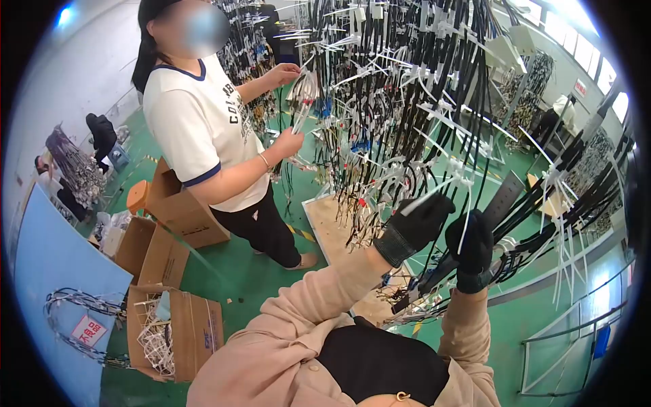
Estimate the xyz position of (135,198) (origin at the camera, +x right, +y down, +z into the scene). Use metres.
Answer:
(-1.741, -0.029, 1.342)

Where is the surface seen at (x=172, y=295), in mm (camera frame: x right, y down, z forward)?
(-771, 480, 781)

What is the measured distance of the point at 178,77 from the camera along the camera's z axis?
336 millimetres

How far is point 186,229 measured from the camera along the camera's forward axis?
130.3cm

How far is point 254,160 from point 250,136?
185 mm

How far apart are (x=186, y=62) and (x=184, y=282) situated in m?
1.505

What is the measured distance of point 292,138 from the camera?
0.620m

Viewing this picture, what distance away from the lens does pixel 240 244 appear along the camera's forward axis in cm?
159.0

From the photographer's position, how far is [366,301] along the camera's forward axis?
3.922 ft

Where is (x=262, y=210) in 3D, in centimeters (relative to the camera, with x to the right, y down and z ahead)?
(-22.2, 3.0, 73.3)

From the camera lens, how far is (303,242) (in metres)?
1.581

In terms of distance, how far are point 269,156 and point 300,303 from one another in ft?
1.349

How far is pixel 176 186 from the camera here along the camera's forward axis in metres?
1.183

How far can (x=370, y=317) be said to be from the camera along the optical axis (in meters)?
1.133

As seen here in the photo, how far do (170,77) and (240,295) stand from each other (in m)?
1.461

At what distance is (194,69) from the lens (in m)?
0.419
